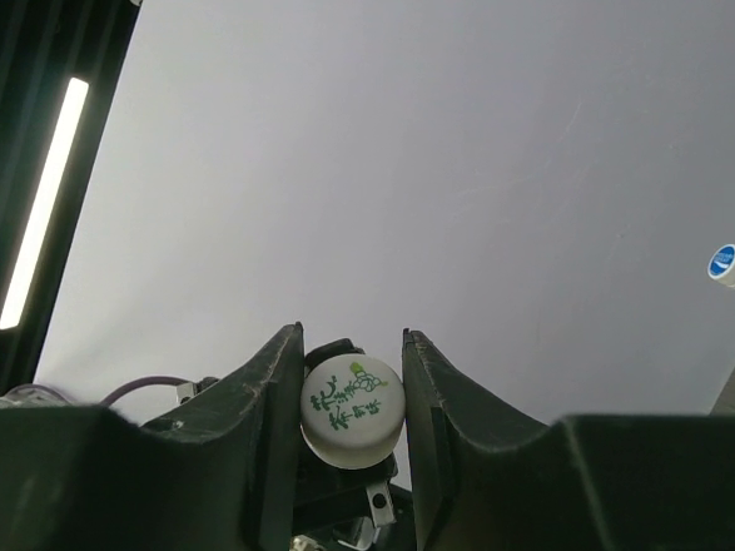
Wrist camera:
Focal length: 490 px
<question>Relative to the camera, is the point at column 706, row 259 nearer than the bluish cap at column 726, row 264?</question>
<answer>No.</answer>
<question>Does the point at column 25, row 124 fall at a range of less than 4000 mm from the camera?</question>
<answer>Yes.</answer>
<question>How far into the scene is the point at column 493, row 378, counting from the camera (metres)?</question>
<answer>0.714 m.</answer>
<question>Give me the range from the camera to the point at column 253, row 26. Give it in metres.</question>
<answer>0.697 m.</answer>
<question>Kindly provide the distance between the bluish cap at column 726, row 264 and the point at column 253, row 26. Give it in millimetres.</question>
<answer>645 mm.</answer>
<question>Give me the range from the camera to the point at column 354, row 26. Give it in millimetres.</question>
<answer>682 mm.</answer>
